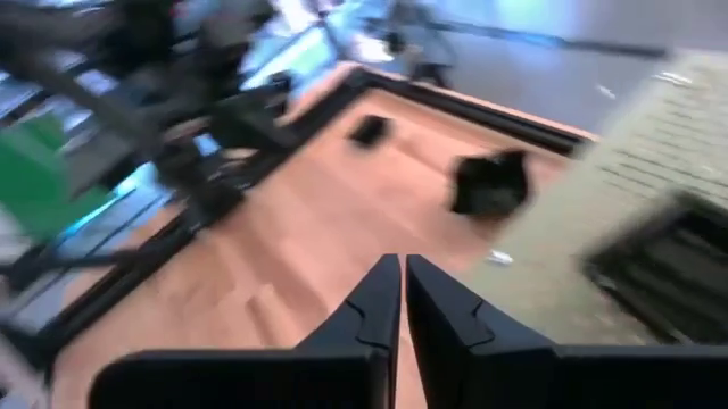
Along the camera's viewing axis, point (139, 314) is 58.2 cm out.
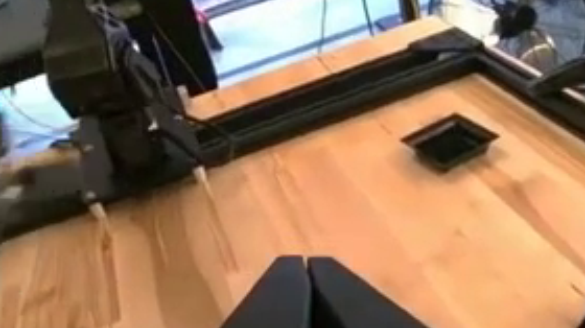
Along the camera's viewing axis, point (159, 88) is 69.1 cm out.
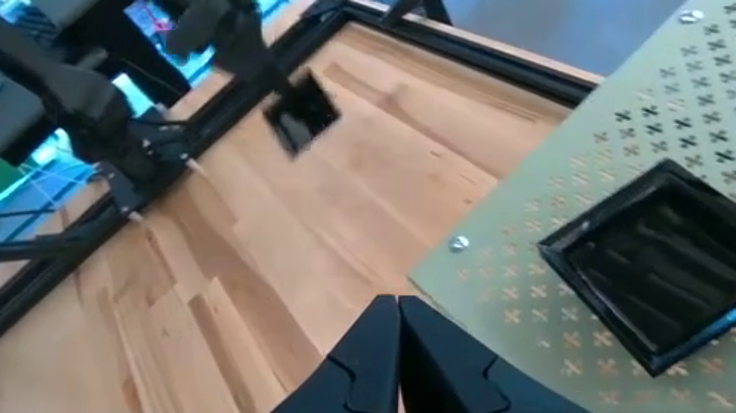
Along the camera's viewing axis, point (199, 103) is 78.3 cm out.
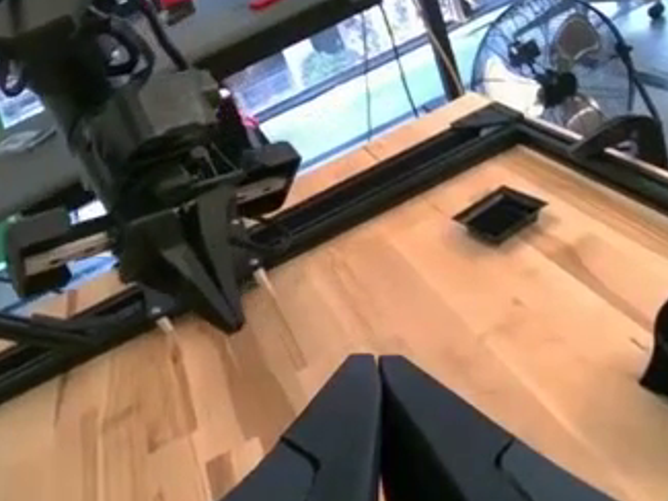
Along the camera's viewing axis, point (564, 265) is 52.8 cm out.
